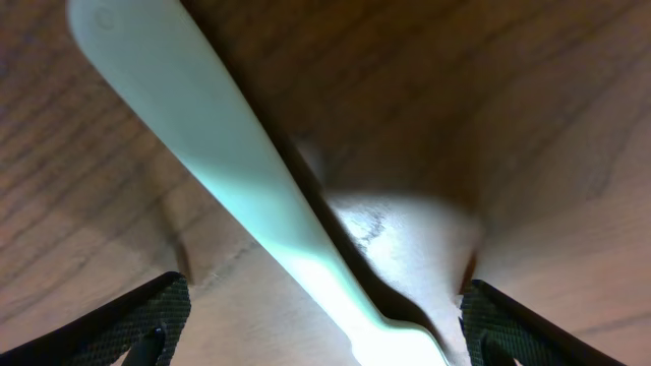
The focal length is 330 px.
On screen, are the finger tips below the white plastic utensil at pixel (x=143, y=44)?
Yes.
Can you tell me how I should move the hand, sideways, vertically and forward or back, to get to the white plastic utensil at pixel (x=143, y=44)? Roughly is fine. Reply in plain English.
Shift 3 centimeters left, 7 centimeters up and 0 centimeters back.
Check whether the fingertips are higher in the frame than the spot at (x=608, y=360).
Yes.
